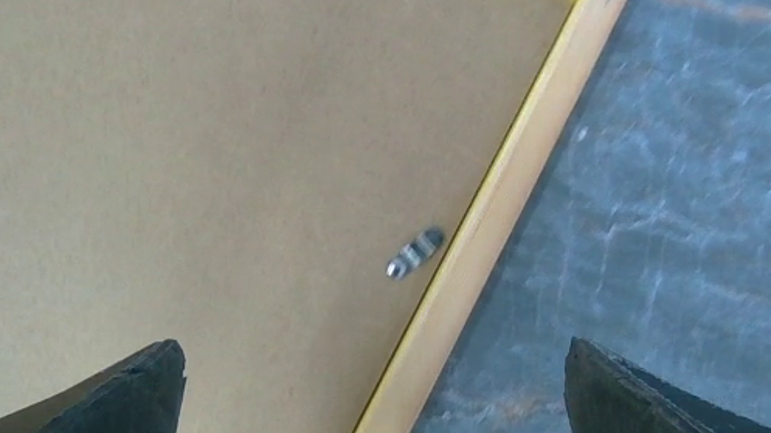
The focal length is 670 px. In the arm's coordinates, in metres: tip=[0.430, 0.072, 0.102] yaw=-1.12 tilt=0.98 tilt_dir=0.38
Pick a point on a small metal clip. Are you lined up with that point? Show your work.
Small metal clip: at (414, 255)
Spot straight below the gripper: (350, 349)
Offset right in the image: about 0.021 m
Offset up in the image: about 0.033 m
Image right, in the arm's axes = (cos(yaw), sin(yaw)) = (cos(-1.12), sin(-1.12)) = (0.436, -0.900)
Image up, in the arm's axes = (-sin(yaw), cos(yaw)) = (0.900, 0.436)
Move = offset right * image right + offset up * image up = 0.021 * (0.436, -0.900) + 0.033 * (0.900, 0.436) = (0.039, -0.005) m
New position = tip + move = (0.430, 0.072) + (0.039, -0.005) = (0.469, 0.067) m
Length of the move = sqrt(0.039^2 + (-0.005)^2) = 0.039 m
Lined up (within 0.02 m)? 0.039 >= 0.02, so no
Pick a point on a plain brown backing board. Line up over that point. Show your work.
Plain brown backing board: at (107, 123)
Spot straight below the gripper: (350, 349)
Offset right in the image: about -0.084 m
Offset up in the image: about 0.077 m
Image right, in the arm's axes = (cos(yaw), sin(yaw)) = (cos(-1.12), sin(-1.12)) = (0.436, -0.900)
Image up, in the arm's axes = (-sin(yaw), cos(yaw)) = (0.900, 0.436)
Move = offset right * image right + offset up * image up = -0.084 * (0.436, -0.900) + 0.077 * (0.900, 0.436) = (0.033, 0.109) m
New position = tip + move = (0.430, 0.072) + (0.033, 0.109) = (0.463, 0.181) m
Length of the move = sqrt(0.033^2 + 0.109^2) = 0.114 m
Lined up before moving (within 0.02 m)? 0.114 >= 0.02, so no
